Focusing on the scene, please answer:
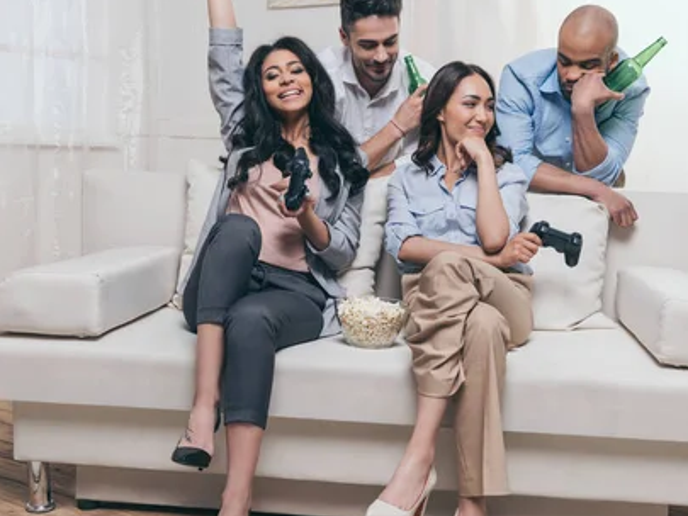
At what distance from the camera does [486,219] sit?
6.53ft

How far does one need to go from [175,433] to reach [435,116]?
2.94 ft

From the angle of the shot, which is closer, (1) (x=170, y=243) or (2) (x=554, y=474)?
(2) (x=554, y=474)

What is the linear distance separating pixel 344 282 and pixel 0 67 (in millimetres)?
1790

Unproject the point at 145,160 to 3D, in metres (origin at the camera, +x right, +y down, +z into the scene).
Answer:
(-0.79, -0.39, 3.81)

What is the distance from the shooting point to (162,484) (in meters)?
2.01

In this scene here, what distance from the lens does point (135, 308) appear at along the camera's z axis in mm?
2106

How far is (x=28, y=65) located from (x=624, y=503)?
2508 mm

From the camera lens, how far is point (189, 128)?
4.00 metres

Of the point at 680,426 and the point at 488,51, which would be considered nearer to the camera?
the point at 680,426

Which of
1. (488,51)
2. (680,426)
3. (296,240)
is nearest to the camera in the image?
(680,426)

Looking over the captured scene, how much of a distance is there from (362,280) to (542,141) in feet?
2.12

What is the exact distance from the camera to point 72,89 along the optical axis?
3.48 meters

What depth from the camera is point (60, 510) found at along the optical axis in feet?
6.71

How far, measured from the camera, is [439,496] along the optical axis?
1912 millimetres

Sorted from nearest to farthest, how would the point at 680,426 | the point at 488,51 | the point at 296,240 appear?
the point at 680,426, the point at 296,240, the point at 488,51

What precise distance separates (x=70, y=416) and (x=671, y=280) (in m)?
1.27

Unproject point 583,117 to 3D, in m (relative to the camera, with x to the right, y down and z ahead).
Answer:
(0.57, -0.33, 2.24)

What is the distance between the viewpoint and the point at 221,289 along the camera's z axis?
1827 mm

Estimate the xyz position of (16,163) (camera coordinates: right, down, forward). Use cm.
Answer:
(-115, -33, 338)

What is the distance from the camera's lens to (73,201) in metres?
3.52

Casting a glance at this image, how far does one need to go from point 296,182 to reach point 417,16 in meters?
1.80
